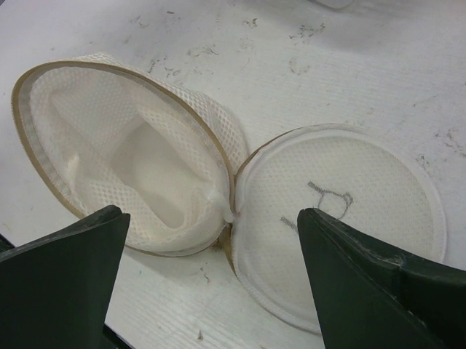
In gripper-forward terms, how far away is the lid at column 328, row 169 from the tips? Measure in centimeters. Tell me briefly. -> That'd be 9.5 cm.
For alignment with the lid at column 328, row 169, is a rightward move of the end effector required? -> yes
